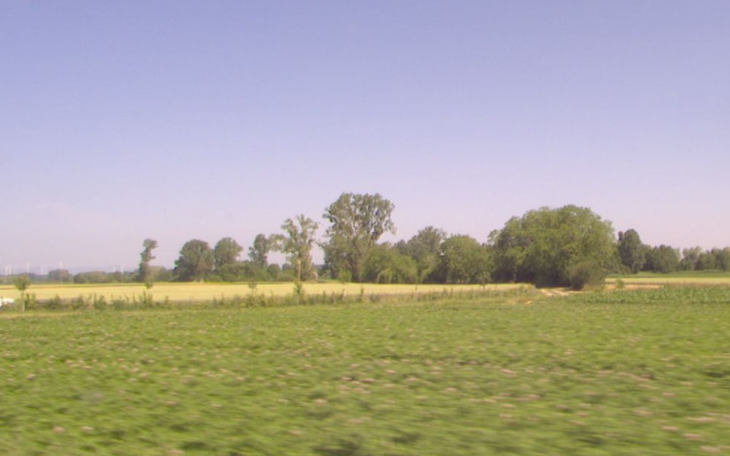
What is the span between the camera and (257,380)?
1314 cm

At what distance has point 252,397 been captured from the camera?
442 inches

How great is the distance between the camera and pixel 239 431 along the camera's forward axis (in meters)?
8.60

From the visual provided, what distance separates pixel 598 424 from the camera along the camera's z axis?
27.4ft

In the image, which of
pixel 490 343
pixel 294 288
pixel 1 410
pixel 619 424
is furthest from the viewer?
pixel 294 288

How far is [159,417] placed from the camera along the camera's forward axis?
32.3 feet

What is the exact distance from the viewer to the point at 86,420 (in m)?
9.61

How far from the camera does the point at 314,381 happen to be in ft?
43.5

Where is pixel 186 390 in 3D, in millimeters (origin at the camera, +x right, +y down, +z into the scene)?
(-2509, 2254, 11704)

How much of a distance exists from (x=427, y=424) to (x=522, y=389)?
9.69ft

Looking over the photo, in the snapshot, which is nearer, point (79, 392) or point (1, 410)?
point (1, 410)

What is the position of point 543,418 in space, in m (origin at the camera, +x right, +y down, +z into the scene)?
(2.10, 2.16, 8.95)

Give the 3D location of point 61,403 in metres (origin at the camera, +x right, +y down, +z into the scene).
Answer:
(-3.97, 2.26, 11.10)

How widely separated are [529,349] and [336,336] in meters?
7.47

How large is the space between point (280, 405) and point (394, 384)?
3.34m

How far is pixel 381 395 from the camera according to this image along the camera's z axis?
37.4ft

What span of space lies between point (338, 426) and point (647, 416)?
3655 millimetres

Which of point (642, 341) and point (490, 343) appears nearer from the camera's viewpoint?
point (642, 341)

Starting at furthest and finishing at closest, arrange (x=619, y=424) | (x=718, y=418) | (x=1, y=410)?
(x=1, y=410)
(x=718, y=418)
(x=619, y=424)

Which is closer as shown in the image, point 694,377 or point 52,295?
point 694,377

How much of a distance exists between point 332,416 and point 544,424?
2.73 m

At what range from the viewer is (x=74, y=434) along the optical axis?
8.11 m

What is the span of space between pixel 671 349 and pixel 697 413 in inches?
410
